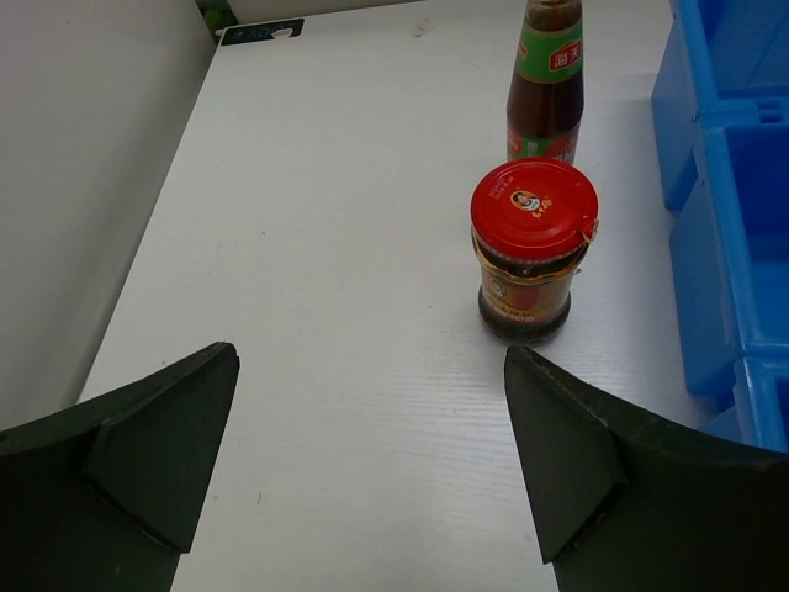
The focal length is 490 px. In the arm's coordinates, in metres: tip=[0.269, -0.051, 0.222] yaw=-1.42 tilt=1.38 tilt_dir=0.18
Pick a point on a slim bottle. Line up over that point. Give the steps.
Slim bottle: at (546, 82)
Going straight down, the gripper lands at: (430, 470)
Gap right in the image ≈ 0.094 m
Gap up in the image ≈ 0.210 m
Image right, in the arm's axes = (cos(yaw), sin(yaw)) = (cos(-1.42), sin(-1.42)) = (0.150, -0.989)
Image up, in the arm's axes = (-sin(yaw), cos(yaw)) = (0.989, 0.150)
Move = gap right × image right + gap up × image up = 0.094 × (0.150, -0.989) + 0.210 × (0.989, 0.150) = (0.222, -0.061) m
New position = tip + move = (0.269, -0.051) + (0.222, -0.061) = (0.491, -0.112) m
Length of the move = √(0.222² + (-0.061)²) = 0.230 m
Lined up already (within 0.02 m)? 0.230 ≥ 0.02, so no
